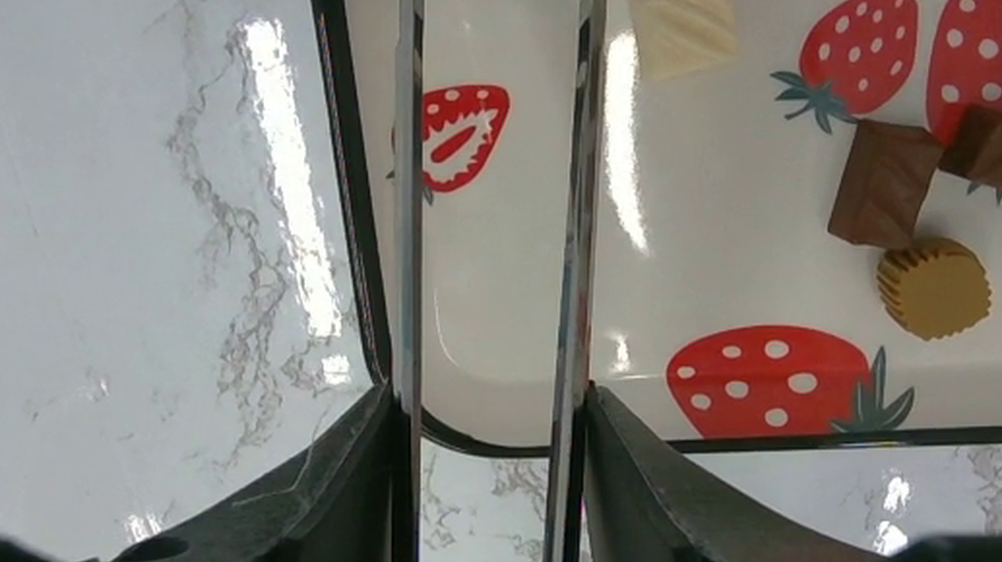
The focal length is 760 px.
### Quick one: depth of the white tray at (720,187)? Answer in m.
0.234 metres.

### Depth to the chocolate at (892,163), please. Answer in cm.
21.5 centimetres.

